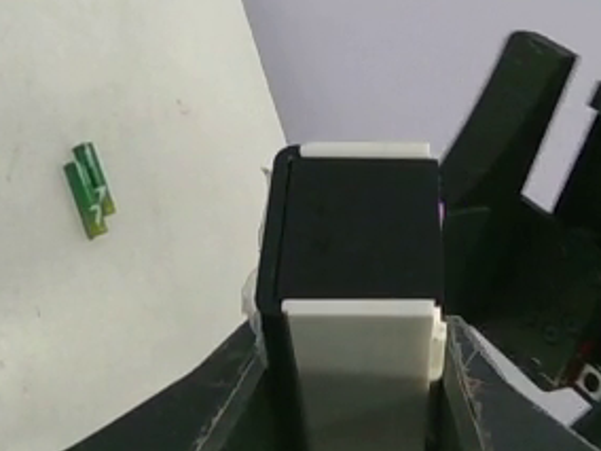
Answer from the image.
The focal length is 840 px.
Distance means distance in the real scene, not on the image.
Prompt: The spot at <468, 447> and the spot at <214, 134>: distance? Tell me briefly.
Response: roughly 59.1 cm

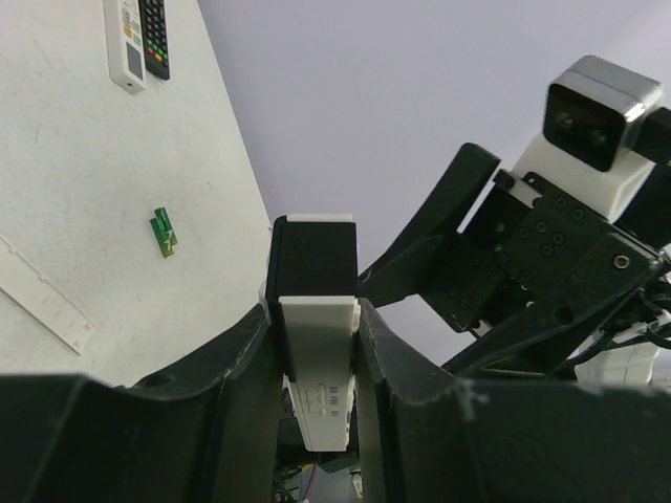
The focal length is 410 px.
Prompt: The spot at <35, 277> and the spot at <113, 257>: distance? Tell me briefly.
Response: roughly 8.2 cm

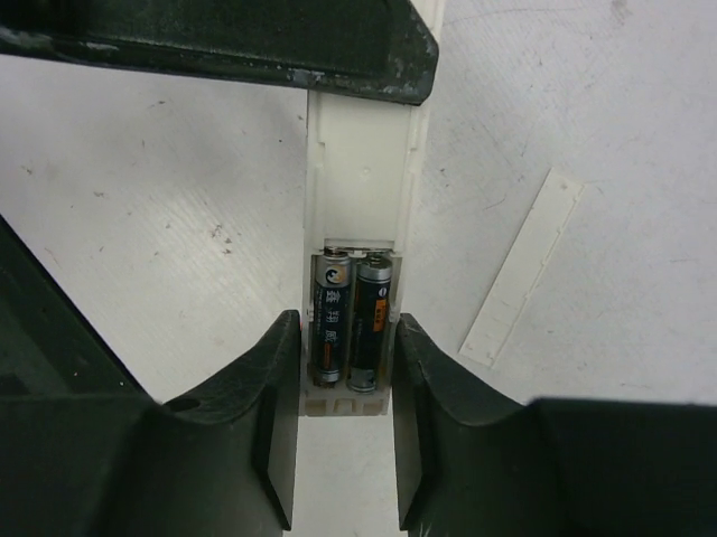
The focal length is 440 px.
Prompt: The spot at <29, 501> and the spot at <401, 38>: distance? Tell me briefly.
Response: roughly 9.3 cm

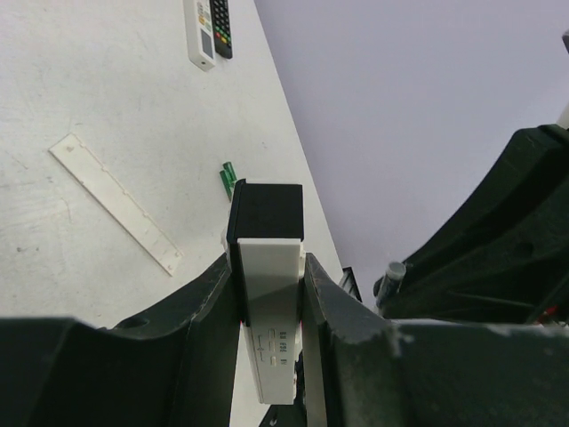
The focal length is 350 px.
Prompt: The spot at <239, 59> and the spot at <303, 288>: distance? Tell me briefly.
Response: roughly 56.8 cm

